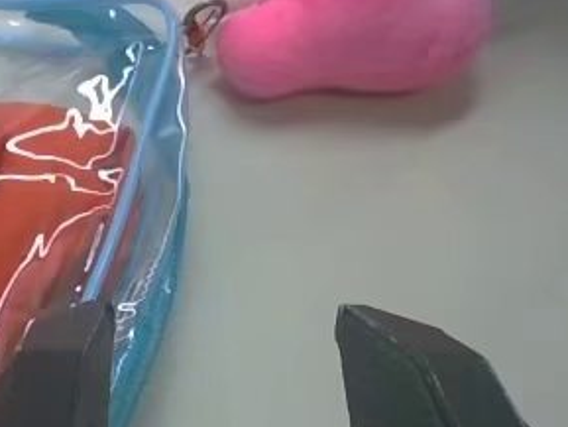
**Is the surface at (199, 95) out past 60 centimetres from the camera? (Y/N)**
N.

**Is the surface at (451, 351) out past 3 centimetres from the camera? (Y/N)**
Y.

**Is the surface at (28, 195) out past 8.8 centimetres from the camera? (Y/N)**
Y.

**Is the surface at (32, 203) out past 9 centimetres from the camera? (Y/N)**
Y.

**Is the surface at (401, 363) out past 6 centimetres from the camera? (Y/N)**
Y.

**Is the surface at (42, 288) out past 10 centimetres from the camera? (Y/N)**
Y.

